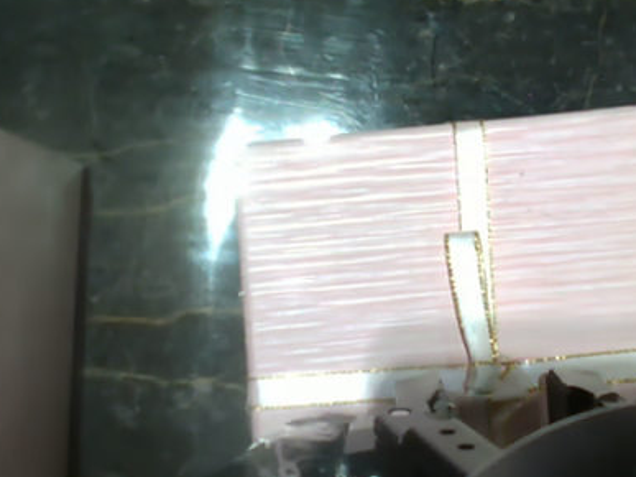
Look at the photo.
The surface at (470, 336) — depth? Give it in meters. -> about 0.222 m
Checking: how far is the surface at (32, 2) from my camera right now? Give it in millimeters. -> about 269 mm
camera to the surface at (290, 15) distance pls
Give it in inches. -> about 10.4 in
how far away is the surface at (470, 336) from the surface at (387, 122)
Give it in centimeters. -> about 8.3 cm
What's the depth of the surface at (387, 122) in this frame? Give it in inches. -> about 10.3 in
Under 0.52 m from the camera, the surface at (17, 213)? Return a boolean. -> true
